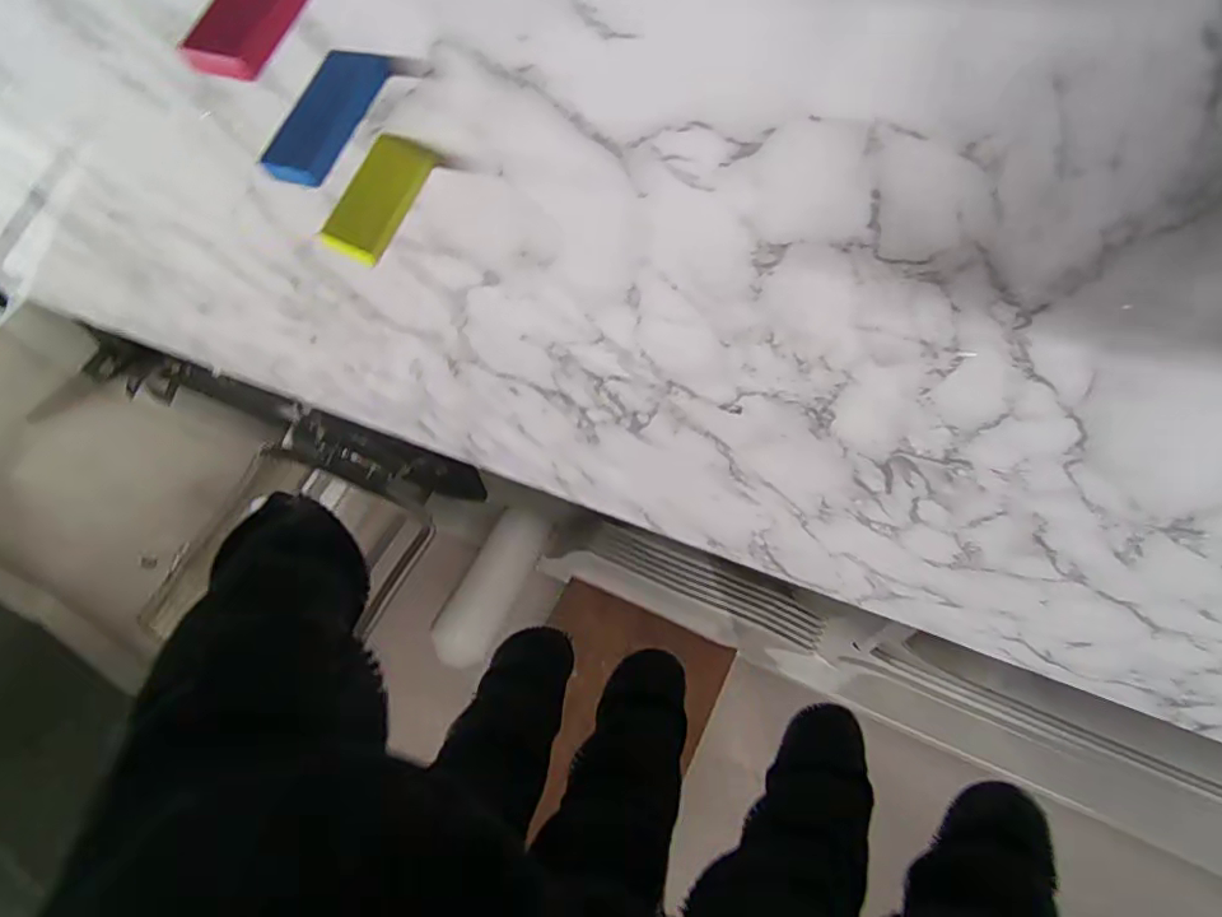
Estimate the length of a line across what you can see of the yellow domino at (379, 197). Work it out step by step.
True size ≈ 2.1 cm
Endpoints: (353, 181), (405, 213)
Apparent size = √((405 - 353)² + (213 - 181)²) = 61 px
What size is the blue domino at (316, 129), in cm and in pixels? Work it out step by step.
True size ≈ 4.6 cm
Endpoints: (284, 180), (367, 53)
Apparent size = √((367 - 284)² + (180 - 53)²) = 152 px
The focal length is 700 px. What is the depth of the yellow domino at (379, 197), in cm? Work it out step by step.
Distance = focal length · true size / apparent size = 700 · 2.1 / 61 = 24.1 cm
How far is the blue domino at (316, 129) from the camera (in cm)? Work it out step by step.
Distance = focal length · true size / apparent size = 700 · 4.6 / 152 = 21.2 cm
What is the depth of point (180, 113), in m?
0.282
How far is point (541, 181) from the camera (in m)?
0.223
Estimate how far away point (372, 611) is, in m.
0.679
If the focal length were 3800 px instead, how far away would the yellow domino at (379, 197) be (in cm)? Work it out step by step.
Distance = focal length · true size / apparent size = 3800 · 2.1 / 61 = 130.8 cm
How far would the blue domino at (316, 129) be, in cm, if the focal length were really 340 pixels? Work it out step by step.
Distance = focal length · true size / apparent size = 340 · 4.6 / 152 = 10.3 cm
